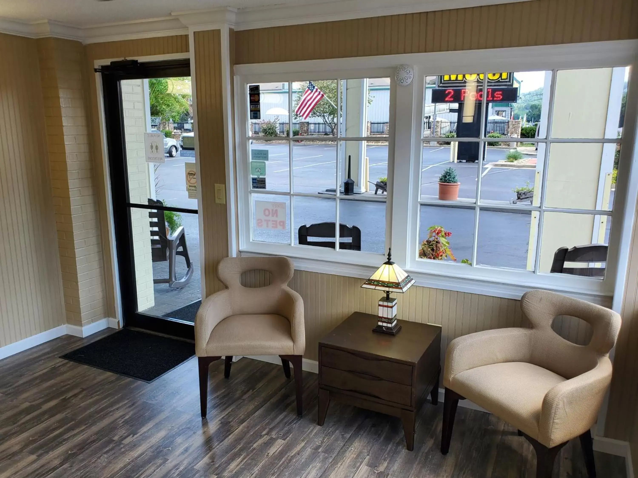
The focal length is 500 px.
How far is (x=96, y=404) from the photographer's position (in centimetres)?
311

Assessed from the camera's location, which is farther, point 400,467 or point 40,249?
point 40,249

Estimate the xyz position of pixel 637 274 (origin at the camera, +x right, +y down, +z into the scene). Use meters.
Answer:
(1.58, 0.17, 2.47)

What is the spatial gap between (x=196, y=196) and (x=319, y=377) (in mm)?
1698

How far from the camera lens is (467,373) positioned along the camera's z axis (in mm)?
2510

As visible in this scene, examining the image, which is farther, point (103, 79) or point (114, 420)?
point (103, 79)

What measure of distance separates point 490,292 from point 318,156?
4.46 ft

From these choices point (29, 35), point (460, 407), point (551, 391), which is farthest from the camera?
point (29, 35)

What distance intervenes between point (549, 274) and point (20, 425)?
10.4ft

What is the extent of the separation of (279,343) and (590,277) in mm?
1768

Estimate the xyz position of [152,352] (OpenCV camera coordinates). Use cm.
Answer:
(-127, 86, 380)

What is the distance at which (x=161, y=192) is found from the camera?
13.0 ft

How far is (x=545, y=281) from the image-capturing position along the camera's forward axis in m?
2.79

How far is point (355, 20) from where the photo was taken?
9.70 feet

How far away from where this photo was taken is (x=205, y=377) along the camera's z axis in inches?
116

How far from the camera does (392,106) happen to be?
118 inches

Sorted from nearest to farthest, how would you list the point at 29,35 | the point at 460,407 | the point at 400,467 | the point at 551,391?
1. the point at 551,391
2. the point at 400,467
3. the point at 460,407
4. the point at 29,35

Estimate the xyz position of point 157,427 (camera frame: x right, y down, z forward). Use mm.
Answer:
(-929, 1086, 2863)

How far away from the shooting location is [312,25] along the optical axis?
308 centimetres

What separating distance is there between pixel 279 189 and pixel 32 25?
85.3 inches

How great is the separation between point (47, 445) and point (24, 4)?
2.57 m

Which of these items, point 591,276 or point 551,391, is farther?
point 591,276

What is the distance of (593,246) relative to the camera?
107 inches
